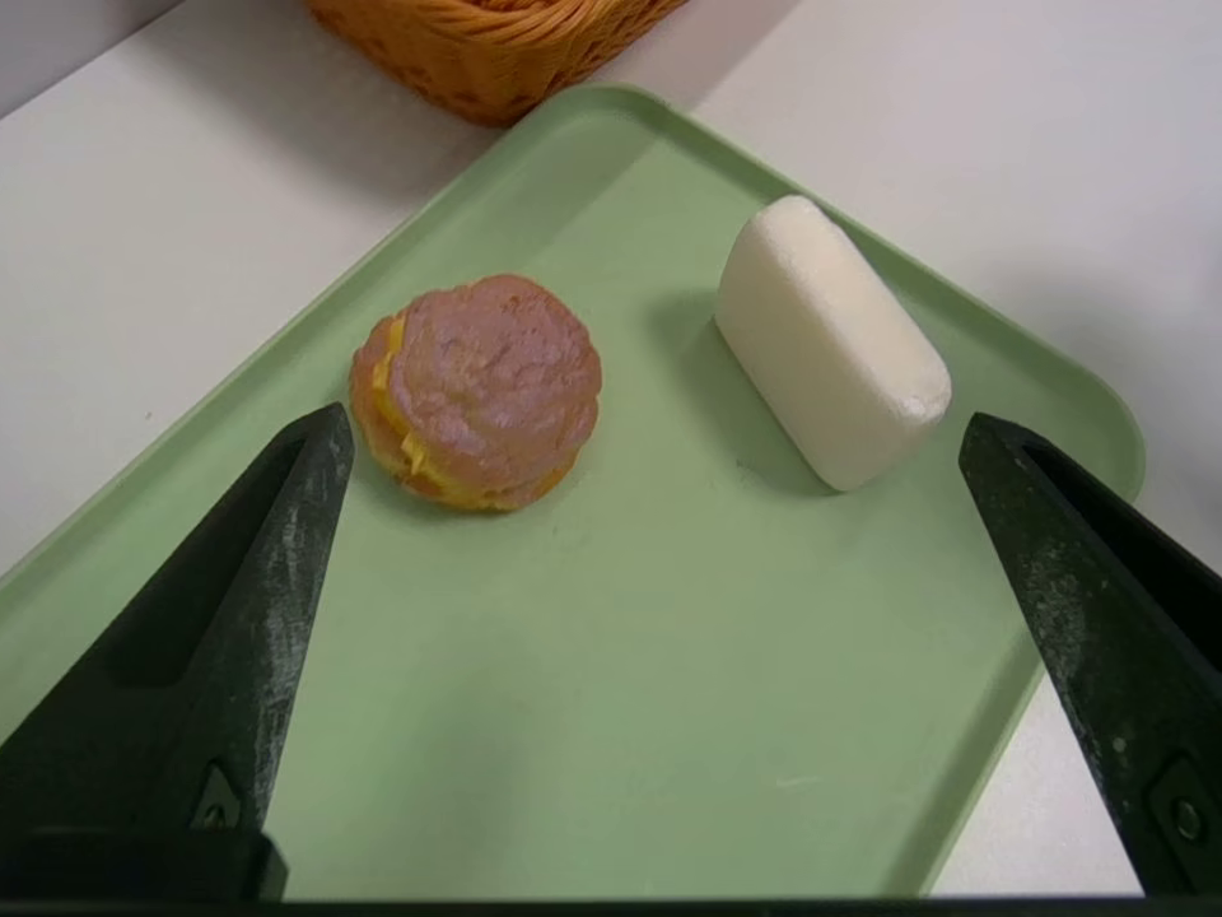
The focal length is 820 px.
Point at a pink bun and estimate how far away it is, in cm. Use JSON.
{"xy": [476, 389], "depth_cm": 22.9}
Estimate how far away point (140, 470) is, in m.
0.266
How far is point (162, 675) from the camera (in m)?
0.074
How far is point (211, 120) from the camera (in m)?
0.337
